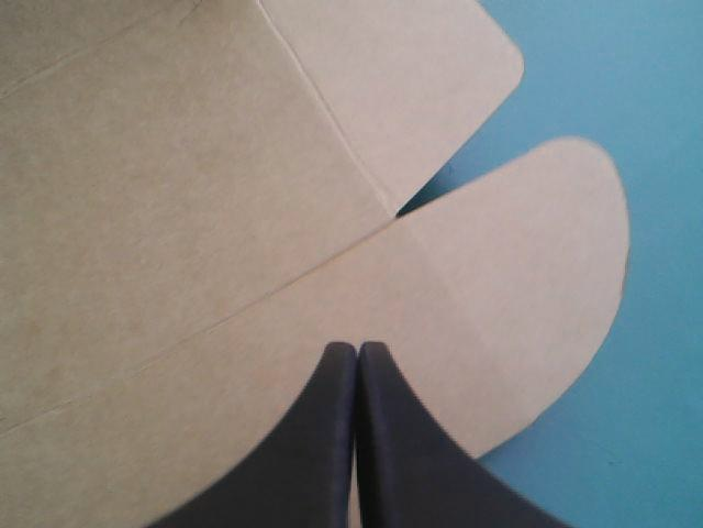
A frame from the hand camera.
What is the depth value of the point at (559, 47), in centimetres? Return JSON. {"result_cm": 35.9}
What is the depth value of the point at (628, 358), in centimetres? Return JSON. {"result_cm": 25.7}
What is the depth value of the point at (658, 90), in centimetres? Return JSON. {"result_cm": 34.4}
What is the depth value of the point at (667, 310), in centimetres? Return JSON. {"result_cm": 27.0}
